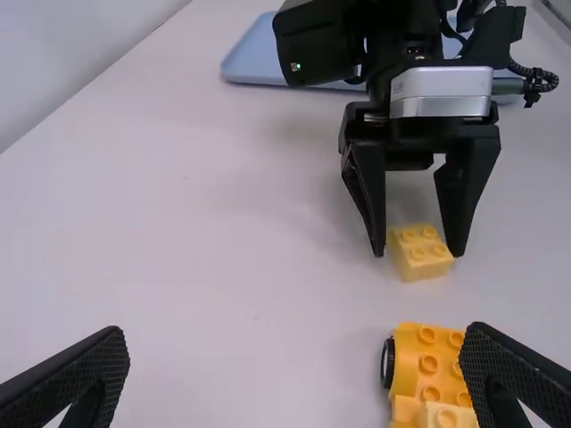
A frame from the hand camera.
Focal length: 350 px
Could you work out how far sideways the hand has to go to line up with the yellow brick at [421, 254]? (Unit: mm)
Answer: 87 right
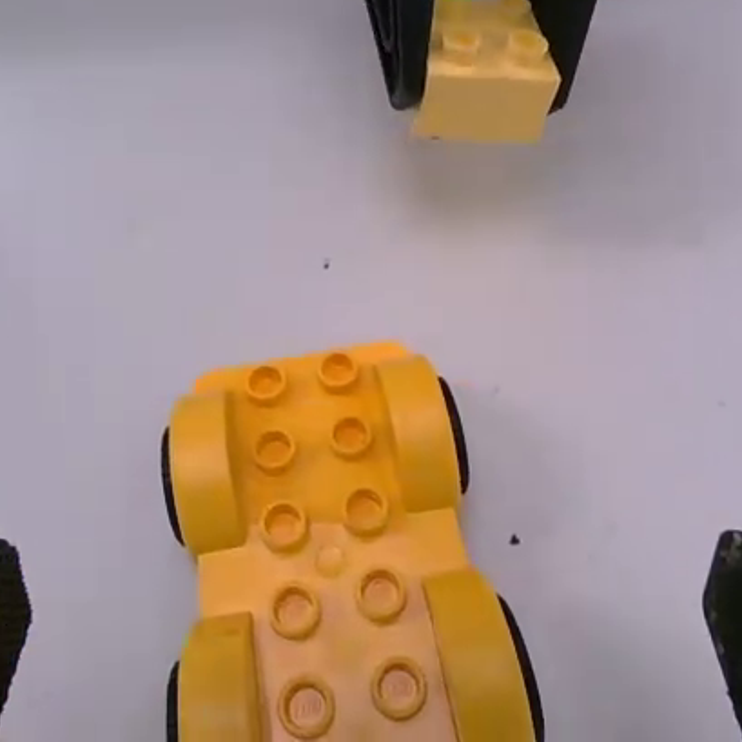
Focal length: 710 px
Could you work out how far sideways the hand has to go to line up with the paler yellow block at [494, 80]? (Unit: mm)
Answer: 30 right
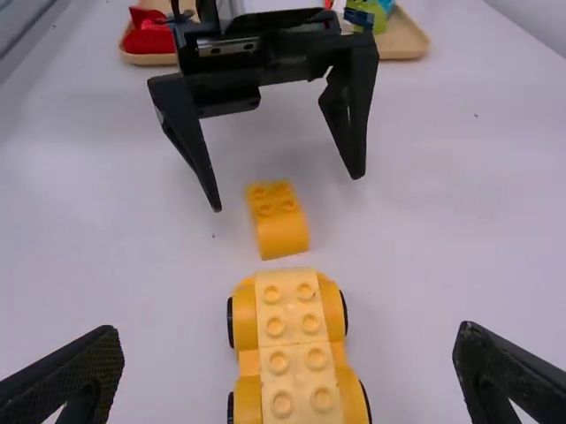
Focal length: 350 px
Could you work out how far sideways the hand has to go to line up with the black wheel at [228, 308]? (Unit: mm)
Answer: 29 left
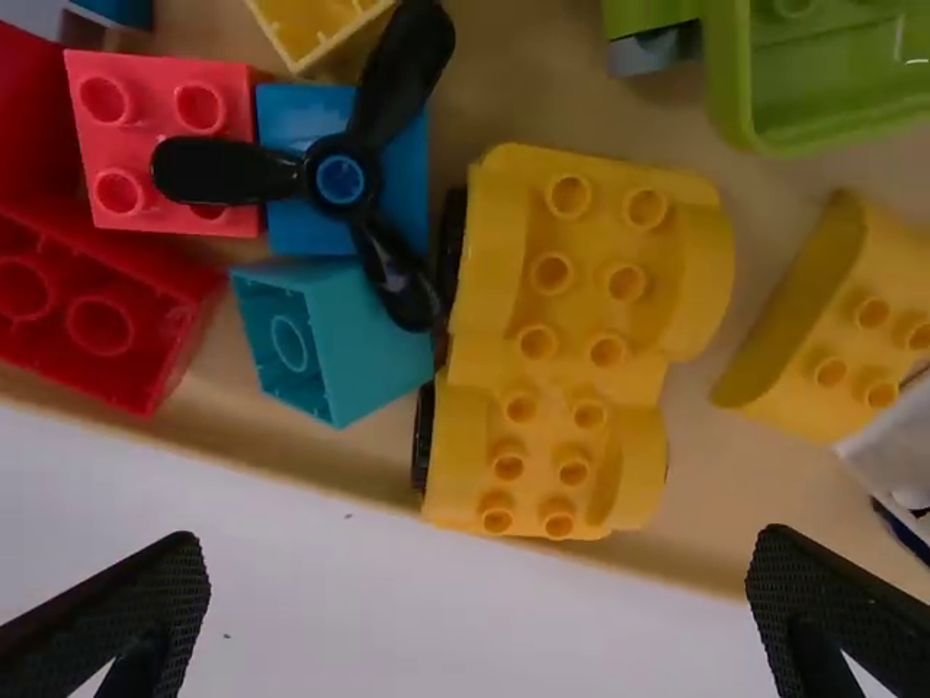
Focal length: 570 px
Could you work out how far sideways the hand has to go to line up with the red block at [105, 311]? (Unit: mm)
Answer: 81 left
